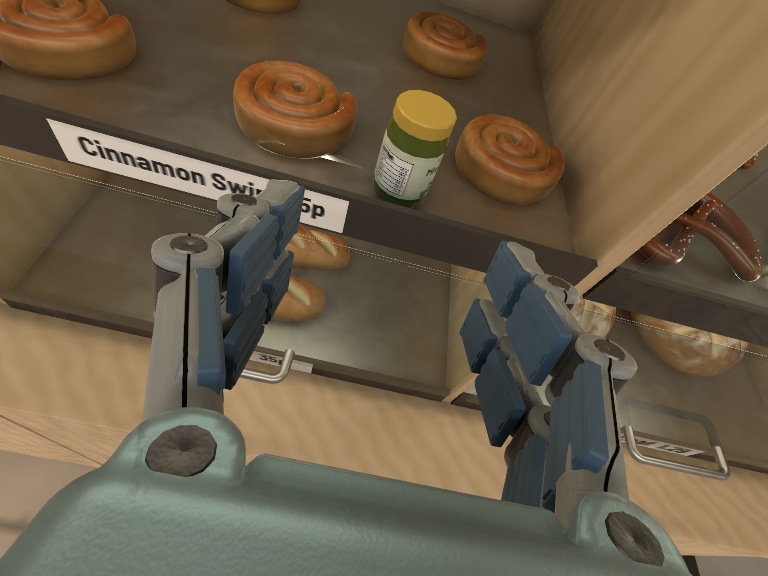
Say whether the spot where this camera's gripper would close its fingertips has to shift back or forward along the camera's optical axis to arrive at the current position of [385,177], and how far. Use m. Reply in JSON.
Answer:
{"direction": "forward", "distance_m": 0.135}

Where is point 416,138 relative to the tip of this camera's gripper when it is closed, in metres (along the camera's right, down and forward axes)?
(0.019, -0.096, 0.104)

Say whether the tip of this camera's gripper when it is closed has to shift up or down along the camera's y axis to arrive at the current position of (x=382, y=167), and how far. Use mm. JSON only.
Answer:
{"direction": "up", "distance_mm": 86}

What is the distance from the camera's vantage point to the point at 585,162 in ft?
1.133

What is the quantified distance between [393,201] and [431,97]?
0.247ft

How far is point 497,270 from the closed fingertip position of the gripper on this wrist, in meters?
0.042

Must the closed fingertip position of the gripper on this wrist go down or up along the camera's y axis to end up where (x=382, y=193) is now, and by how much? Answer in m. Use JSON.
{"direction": "up", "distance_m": 0.070}

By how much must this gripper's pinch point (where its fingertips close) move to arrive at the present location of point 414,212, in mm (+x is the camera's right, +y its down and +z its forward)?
(20, -53, 129)

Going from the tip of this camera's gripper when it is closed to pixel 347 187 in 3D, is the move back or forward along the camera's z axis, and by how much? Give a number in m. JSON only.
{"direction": "forward", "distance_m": 0.156}

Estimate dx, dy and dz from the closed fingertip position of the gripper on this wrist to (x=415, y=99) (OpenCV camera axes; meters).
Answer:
(0.019, -0.123, 0.108)

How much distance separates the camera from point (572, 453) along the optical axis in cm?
7.3

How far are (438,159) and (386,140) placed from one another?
0.038 m

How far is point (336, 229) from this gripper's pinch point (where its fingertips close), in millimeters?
160

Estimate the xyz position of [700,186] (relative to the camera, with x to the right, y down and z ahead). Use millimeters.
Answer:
(187, -60, 230)

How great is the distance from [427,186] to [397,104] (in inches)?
2.50

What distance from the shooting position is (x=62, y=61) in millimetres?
283

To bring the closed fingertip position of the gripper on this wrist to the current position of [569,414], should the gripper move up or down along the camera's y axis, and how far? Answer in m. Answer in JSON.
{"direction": "down", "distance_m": 0.030}

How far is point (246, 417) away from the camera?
1.626 feet

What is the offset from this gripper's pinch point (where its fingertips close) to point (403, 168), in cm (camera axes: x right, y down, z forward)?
(1.2, -8.2, 12.1)

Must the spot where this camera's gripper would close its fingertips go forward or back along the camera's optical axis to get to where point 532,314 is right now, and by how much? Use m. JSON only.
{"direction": "back", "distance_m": 0.032}
